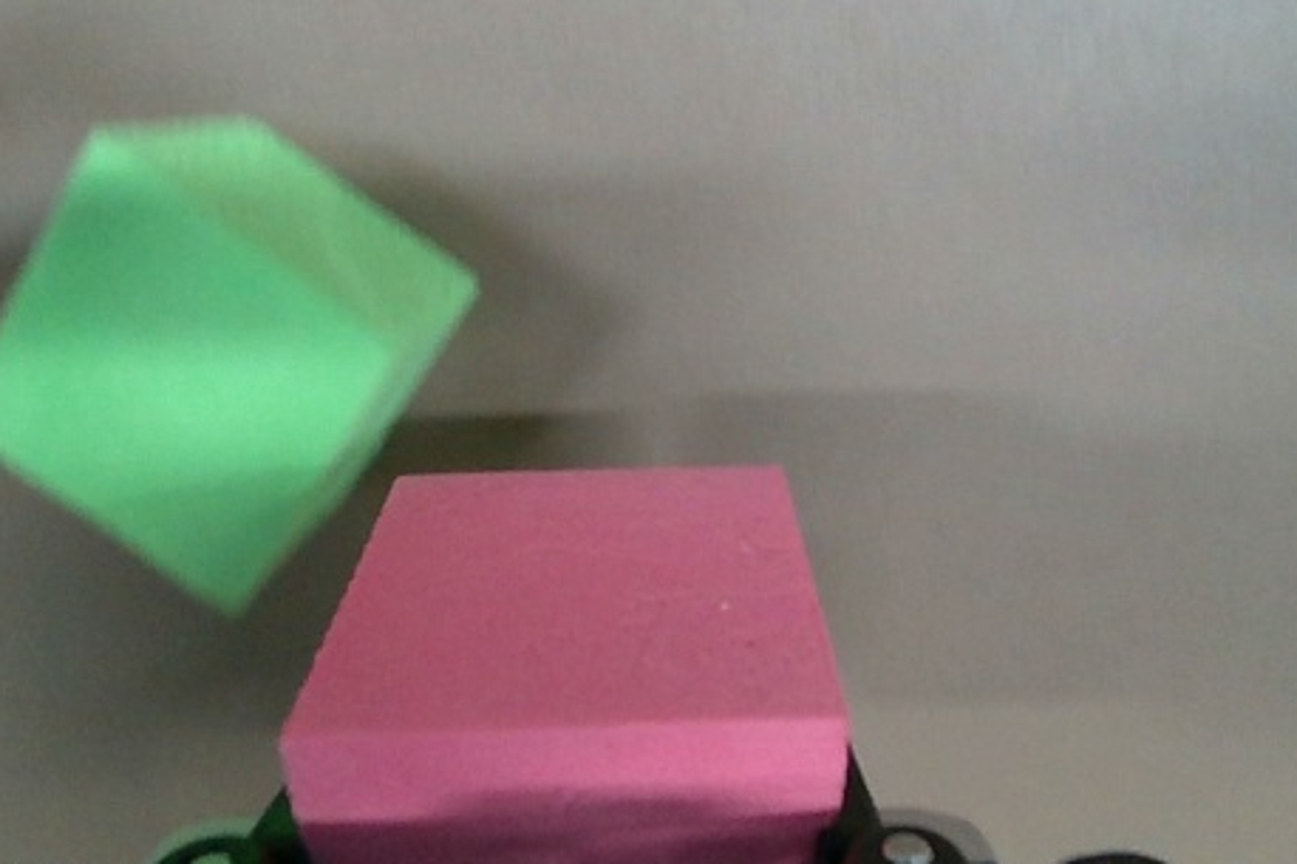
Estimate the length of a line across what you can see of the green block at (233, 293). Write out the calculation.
True size ≈ 8.0 cm
Edges: (85, 515), (318, 166)
Apparent size = sqrt((318 - 85)^2 + (515 - 166)^2) = 420 px
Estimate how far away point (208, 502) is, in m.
0.187
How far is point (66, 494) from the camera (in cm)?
18.9
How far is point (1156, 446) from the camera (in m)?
0.235
